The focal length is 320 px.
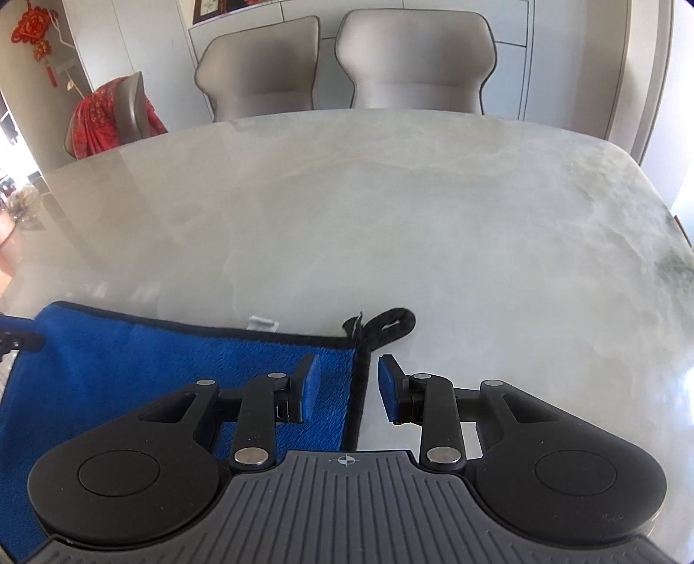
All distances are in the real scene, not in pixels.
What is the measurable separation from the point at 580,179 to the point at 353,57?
2.435 ft

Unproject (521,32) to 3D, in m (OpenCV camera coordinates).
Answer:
(0.555, -0.821, 0.696)

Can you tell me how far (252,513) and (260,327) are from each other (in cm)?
17.8

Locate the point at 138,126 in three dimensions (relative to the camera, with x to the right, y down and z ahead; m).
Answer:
(-0.668, -0.511, 0.783)

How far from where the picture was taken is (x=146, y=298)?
0.802ft

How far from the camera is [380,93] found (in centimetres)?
83.3

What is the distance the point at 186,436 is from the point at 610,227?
1.142ft

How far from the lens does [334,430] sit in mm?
163

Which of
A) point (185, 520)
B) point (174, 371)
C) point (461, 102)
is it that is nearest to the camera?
point (185, 520)

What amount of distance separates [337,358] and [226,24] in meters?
1.291

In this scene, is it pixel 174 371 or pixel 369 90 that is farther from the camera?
pixel 369 90

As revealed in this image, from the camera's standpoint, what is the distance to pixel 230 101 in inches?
36.11

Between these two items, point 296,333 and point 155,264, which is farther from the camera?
point 155,264

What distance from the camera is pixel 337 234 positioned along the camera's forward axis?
0.261 metres

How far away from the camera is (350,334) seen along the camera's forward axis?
197 millimetres

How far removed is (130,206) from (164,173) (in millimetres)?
71

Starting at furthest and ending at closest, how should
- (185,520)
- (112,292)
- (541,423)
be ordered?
(112,292) > (541,423) > (185,520)

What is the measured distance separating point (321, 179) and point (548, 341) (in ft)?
0.815

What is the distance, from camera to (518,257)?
0.740 ft

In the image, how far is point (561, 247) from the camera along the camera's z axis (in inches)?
8.95

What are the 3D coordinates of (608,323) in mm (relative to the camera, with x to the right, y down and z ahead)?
(188, 26, 180)

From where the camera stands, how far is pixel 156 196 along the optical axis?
0.349 metres
